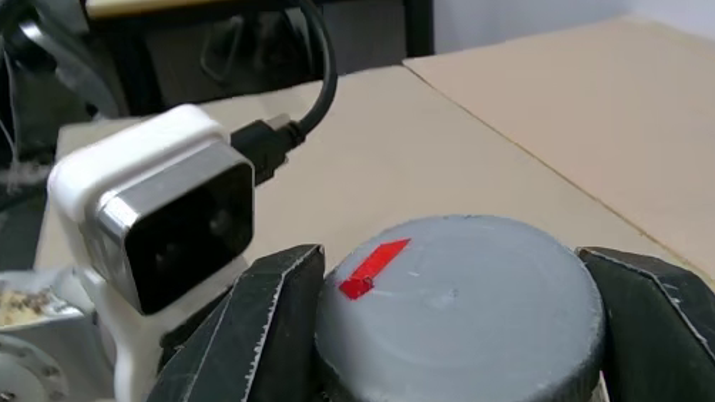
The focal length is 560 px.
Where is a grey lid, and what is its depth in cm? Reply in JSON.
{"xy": [457, 325], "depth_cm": 8.6}
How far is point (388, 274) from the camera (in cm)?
9.5
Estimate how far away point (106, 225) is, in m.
0.138
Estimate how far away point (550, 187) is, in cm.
44.8
